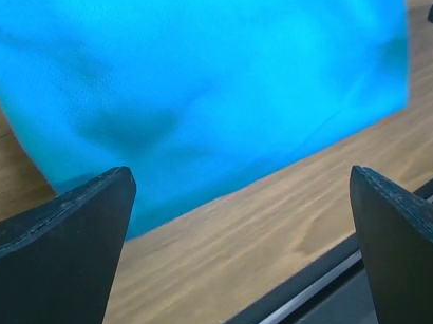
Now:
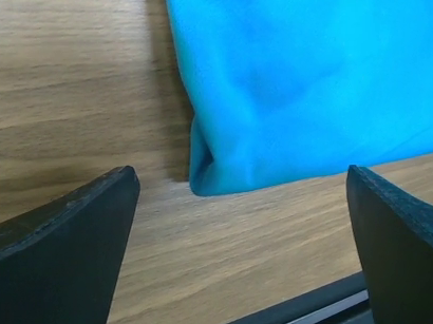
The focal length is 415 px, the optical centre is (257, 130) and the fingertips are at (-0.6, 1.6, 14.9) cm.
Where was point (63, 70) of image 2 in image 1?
out of view
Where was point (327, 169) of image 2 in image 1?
[230, 186]
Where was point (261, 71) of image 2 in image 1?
[115, 113]
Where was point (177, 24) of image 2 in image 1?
out of view
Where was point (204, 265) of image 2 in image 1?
[118, 317]
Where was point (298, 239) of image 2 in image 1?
[221, 259]
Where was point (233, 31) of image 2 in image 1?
[68, 80]
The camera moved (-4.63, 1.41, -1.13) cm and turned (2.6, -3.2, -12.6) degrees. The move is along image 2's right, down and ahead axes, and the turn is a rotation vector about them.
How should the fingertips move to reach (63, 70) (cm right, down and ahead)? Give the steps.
Match in image 1: out of view, so can't triangulate
Depth: about 15.2 cm
Right of the camera = (x - centre x) * depth / focal length = (63 - 257) * 15.2 / 415 = -7.1 cm
Down from the camera = (y - centre y) * depth / focal length = (70 - 130) * 15.2 / 415 = -2.2 cm
From the fingertips = (right, down, depth) - fingertips = (-7.1, -2.2, 15.2) - (-0.6, 1.6, 14.9) = (-6.5, -3.8, 0.3) cm
Between the fingers? no
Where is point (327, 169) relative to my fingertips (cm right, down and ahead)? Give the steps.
Match in image 1: (230, 186)
Lens distortion: small
Without the rotation = (230, 186) rotated by (-2.6, 3.2, 12.6) degrees = (239, 200)
Parallax in x = 239 - 327 = -88 px
Pixels from centre = 239 - 257 = -18 px
Depth = (focal length * move right - pixels from centre * move ahead) / parallax = (415 * (-4.63) - (-18) * (-1.13)) / (-88) = (-1921.45 - 20.34) / (-88) = -1941.79 / (-88) = 22.1 cm
Right of the camera = (x - centre x) * depth / focal length = (327 - 257) * 22.1 / 415 = 3.7 cm
Down from the camera = (y - centre y) * depth / focal length = (169 - 130) * 22.1 / 415 = 2.1 cm
From the fingertips = (right, down, depth) - fingertips = (3.7, 2.1, 22.1) - (-0.6, 1.6, 14.9) = (4.3, 0.5, 7.2) cm
Between the fingers? no
